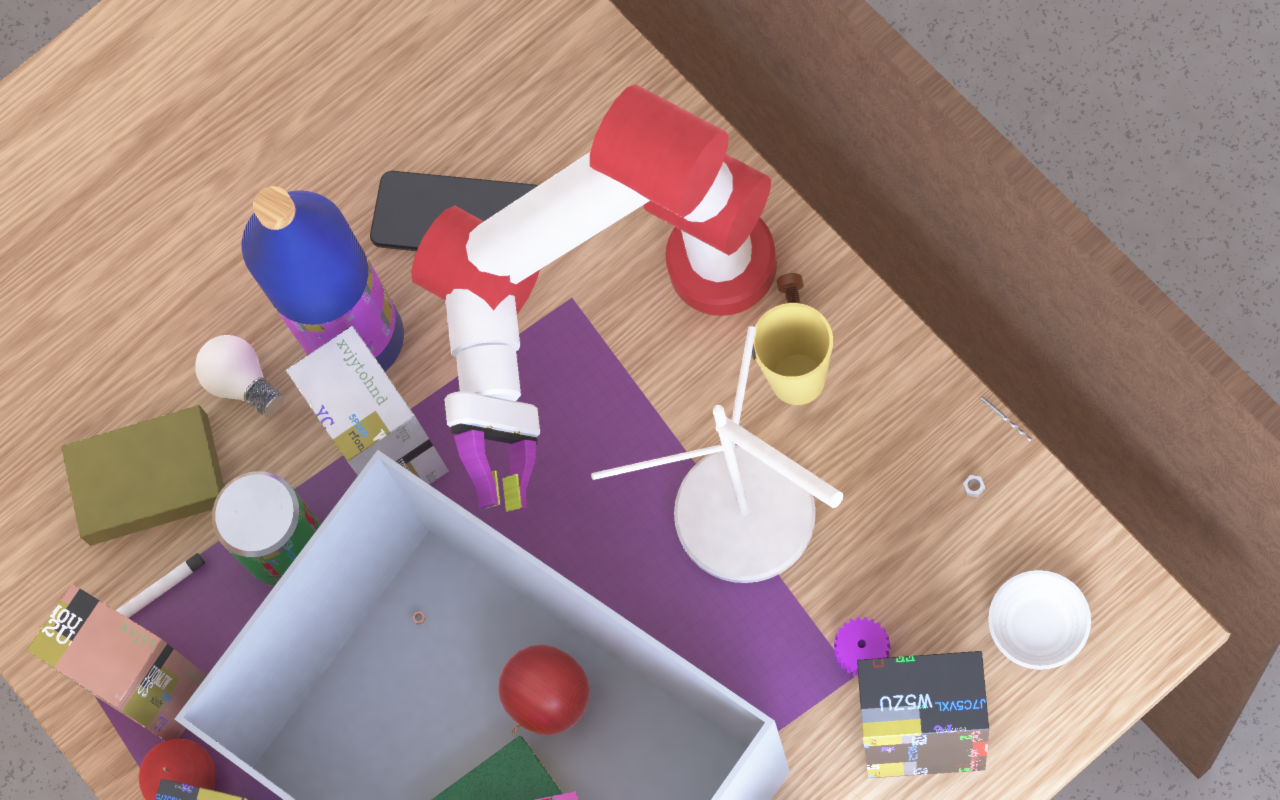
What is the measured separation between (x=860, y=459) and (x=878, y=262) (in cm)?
39.9

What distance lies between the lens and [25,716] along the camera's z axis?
127.83 inches

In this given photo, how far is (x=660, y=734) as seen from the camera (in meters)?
2.197

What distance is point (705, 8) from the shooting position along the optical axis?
8.111 feet

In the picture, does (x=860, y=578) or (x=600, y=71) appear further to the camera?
(x=600, y=71)

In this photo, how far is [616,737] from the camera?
2.200 m

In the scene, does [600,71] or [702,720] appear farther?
[600,71]

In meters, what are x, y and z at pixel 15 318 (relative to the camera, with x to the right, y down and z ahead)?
(-0.564, -0.074, 2.382)

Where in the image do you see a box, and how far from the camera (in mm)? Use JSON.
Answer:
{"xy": [363, 407], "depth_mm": 2149}

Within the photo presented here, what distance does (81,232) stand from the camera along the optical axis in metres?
2.402

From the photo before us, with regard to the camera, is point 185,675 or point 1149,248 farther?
point 1149,248

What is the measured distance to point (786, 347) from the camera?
223.0cm

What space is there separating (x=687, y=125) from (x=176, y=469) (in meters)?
0.606

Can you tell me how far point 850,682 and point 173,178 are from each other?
0.774m

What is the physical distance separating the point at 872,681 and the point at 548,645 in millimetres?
303

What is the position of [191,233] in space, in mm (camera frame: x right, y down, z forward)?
(-407, -151, 2390)

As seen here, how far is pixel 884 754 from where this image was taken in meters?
2.072

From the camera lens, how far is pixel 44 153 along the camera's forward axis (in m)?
2.431
